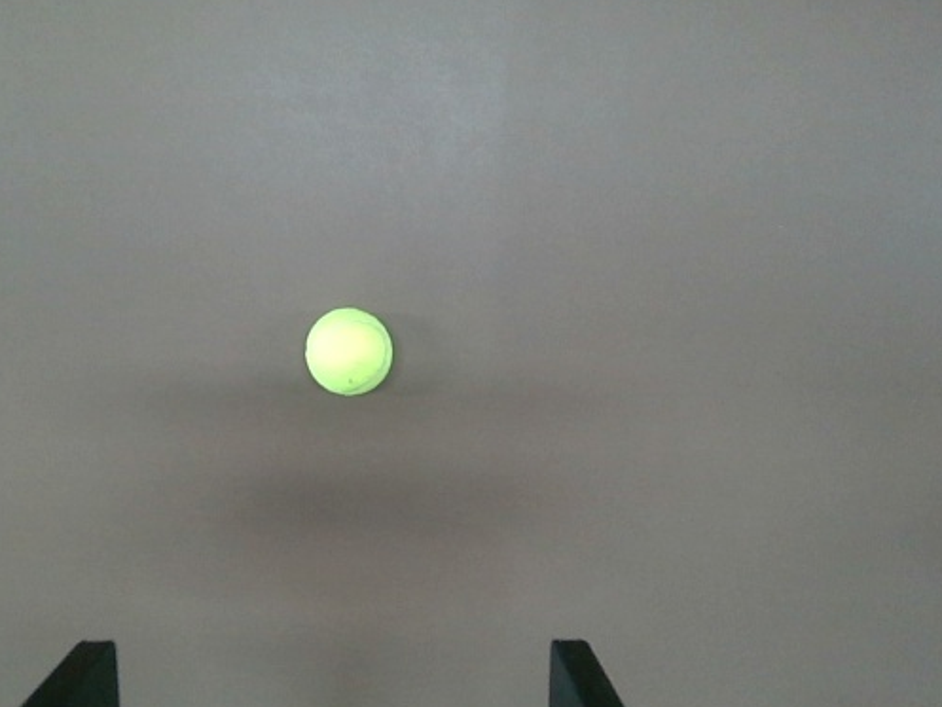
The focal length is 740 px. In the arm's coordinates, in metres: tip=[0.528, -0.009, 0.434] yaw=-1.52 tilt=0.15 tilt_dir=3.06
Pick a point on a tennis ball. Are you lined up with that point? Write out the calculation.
Tennis ball: pixel (349, 349)
Going straight down, the gripper lands at: (380, 335)
Offset right in the picture ≈ -0.022 m
Offset up in the picture ≈ -0.009 m
Picture right, in the arm's axes = (cos(yaw), sin(yaw)) = (cos(-1.52), sin(-1.52)) = (0.051, -0.999)
Picture up, in the arm's axes = (-sin(yaw), cos(yaw)) = (0.999, 0.051)
Move = offset right × picture right + offset up × picture up = -0.022 × (0.051, -0.999) + (-0.009) × (0.999, 0.051) = (-0.010, 0.022) m
Target = tip + move = (0.528, -0.009) + (-0.010, 0.022) = (0.518, 0.013) m
Distance to move = √((-0.010)² + 0.022²) = 0.024 m
Lined up (within 0.02 m)? 0.024 ≥ 0.02, so no
